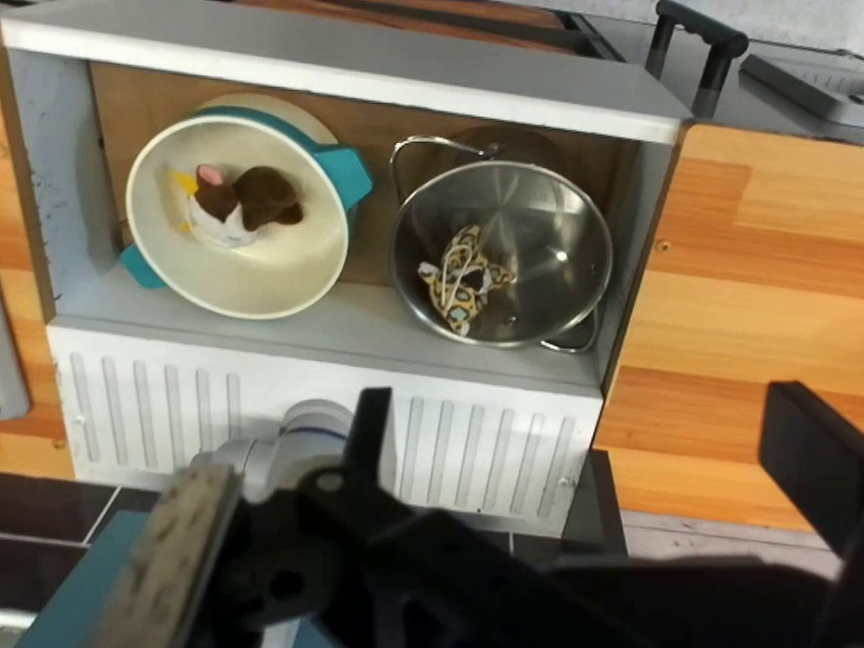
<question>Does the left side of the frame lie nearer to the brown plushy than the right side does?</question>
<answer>Yes</answer>
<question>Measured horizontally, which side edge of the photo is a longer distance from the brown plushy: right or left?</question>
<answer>Right</answer>
